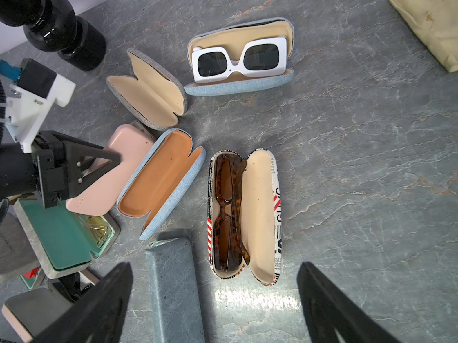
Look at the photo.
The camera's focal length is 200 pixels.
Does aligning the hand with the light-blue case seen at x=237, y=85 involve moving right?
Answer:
Yes
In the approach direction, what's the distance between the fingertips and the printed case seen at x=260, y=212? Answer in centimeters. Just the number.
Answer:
14.2
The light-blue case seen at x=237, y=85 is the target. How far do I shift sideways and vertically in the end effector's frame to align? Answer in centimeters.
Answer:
3.1 right, 6.0 up
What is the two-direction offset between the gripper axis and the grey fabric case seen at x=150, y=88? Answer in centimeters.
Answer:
12.0 left, 4.4 up
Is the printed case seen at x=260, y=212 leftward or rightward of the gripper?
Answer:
right
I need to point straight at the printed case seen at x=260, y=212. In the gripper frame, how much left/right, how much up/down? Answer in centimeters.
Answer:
6.3 right, 8.0 down
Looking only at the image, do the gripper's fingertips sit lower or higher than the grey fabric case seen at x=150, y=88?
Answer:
Lower
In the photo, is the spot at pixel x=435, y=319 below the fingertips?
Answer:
Yes
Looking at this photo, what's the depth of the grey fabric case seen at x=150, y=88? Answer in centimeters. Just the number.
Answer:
36.8
